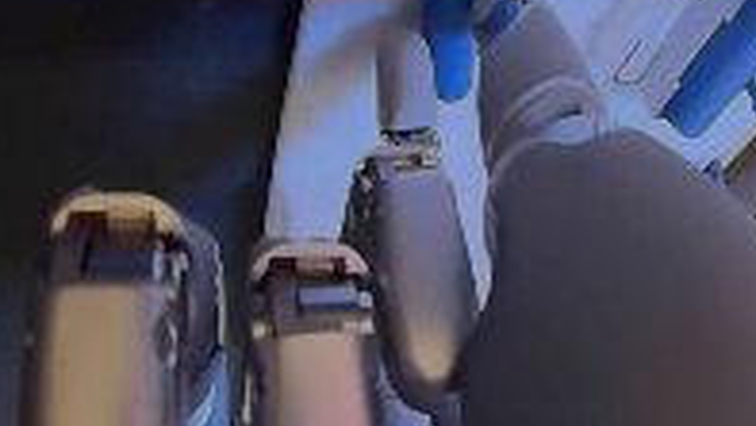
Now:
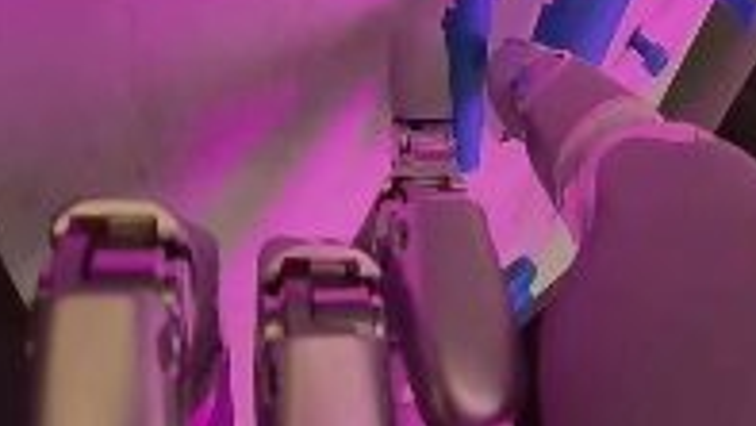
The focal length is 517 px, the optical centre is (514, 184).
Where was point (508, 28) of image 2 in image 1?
[694, 27]
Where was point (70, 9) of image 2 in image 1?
out of view
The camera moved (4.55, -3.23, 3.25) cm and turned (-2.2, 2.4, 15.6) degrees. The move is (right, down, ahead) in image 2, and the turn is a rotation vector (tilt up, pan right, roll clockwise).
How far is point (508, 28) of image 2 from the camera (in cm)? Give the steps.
Same point in image 1: (694, 27)
Lens distortion: too large to triangulate
Estimated depth ≈ 15.1 cm
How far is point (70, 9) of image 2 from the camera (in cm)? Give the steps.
Same point in image 1: out of view, so can't triangulate
Estimated depth ≈ 6.9 cm
